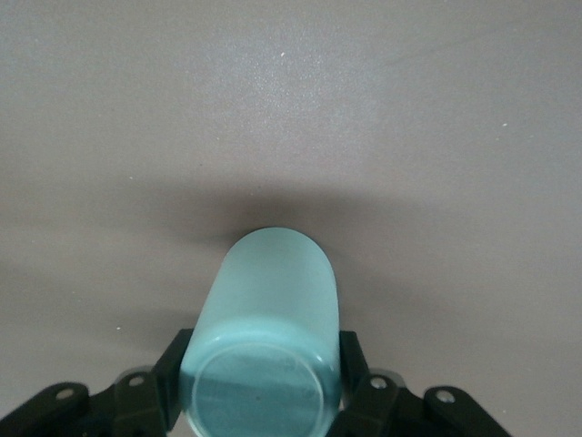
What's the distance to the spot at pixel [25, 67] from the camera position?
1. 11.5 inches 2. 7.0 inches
2.
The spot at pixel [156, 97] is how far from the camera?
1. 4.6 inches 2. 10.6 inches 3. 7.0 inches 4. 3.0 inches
3.
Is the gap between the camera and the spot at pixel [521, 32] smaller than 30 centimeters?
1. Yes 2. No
1.
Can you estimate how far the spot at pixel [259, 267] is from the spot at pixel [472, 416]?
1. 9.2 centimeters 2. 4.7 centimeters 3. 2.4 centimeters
1.
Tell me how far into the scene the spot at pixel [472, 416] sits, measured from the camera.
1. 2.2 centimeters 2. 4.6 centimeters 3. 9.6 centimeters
3.
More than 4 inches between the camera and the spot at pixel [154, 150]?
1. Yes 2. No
1.
